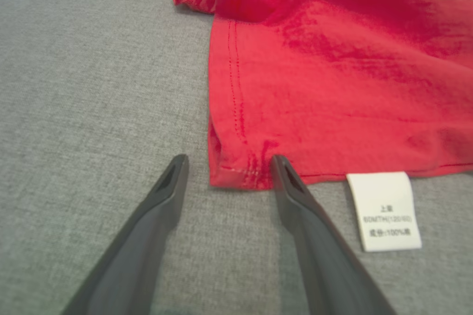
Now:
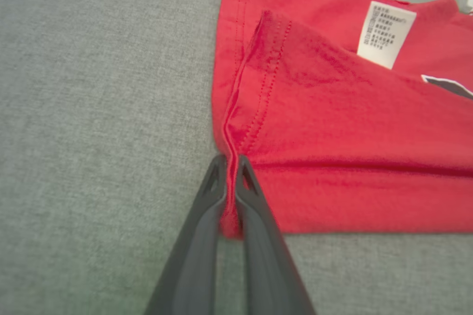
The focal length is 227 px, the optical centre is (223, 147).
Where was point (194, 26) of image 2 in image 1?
[130, 160]
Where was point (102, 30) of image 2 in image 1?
out of view
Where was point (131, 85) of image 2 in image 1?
[4, 308]
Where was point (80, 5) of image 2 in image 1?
out of view
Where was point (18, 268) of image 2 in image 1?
out of view
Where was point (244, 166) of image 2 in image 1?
moved
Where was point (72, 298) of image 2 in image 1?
out of view
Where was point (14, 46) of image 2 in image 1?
out of view
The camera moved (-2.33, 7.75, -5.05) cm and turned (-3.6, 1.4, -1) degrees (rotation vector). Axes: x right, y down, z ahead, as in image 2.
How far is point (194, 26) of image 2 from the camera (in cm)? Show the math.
Match in image 1: (130, 160)
Lens distortion: small
Corrected for the turn = (130, 160) rotated by (3.6, -1.4, 1) degrees = (124, 144)
Parallax in y = 144 − 26 = 118 px
Pixels from centre = 144 − 147 = -3 px
Depth = (focal length × move down − pixels from centre × move ahead) / parallax = (227 × 7.75 − (-3) × (-5.05)) / 118 = (1759.25 − 15.15) / 118 = 1744.1 / 118 = 14.8 cm
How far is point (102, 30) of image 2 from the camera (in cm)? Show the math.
Match in image 1: out of view, so can't triangulate
Depth ≈ 13.3 cm
